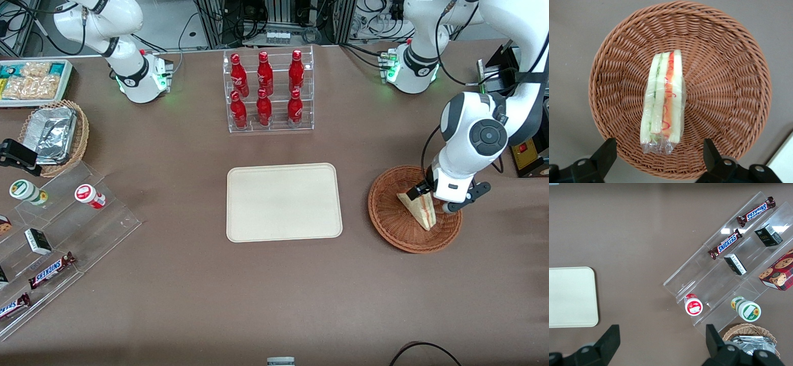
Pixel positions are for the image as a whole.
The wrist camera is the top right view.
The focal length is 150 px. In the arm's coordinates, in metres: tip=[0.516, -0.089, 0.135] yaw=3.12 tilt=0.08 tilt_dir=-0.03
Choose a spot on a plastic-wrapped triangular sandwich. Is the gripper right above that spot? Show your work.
Plastic-wrapped triangular sandwich: pixel (664, 103)
Going straight down, the gripper lands at: (662, 137)
Error right in the picture ≈ -0.001 m
Error up in the picture ≈ 0.034 m
Picture right, in the arm's axes = (cos(yaw), sin(yaw)) = (cos(3.12), sin(3.12)) = (-1.000, 0.022)
Picture up, in the arm's axes = (-sin(yaw), cos(yaw)) = (-0.022, -1.000)
Move = error right × picture right + error up × picture up = -0.001 × (-1.000, 0.022) + 0.034 × (-0.022, -1.000) = (0.000, -0.034) m
Target = tip + move = (0.516, -0.089) + (0.000, -0.034) = (0.516, -0.123) m
Length of the move = √(0.000² + (-0.034)²) = 0.034 m
Lined up (within 0.02 m)? 0.034 ≥ 0.02, so no
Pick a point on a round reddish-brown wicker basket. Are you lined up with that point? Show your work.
Round reddish-brown wicker basket: pixel (732, 76)
Going straight down, the gripper lands at: (662, 137)
Error right in the picture ≈ 0.113 m
Error up in the picture ≈ 0.064 m
Picture right, in the arm's axes = (cos(yaw), sin(yaw)) = (cos(3.12), sin(3.12)) = (-1.000, 0.022)
Picture up, in the arm's axes = (-sin(yaw), cos(yaw)) = (-0.022, -1.000)
Move = error right × picture right + error up × picture up = 0.113 × (-1.000, 0.022) + 0.064 × (-0.022, -1.000) = (-0.114, -0.062) m
Target = tip + move = (0.516, -0.089) + (-0.114, -0.062) = (0.402, -0.151) m
Length of the move = √((-0.114)² + (-0.062)²) = 0.130 m
Lined up (within 0.02 m)? 0.130 ≥ 0.02, so no
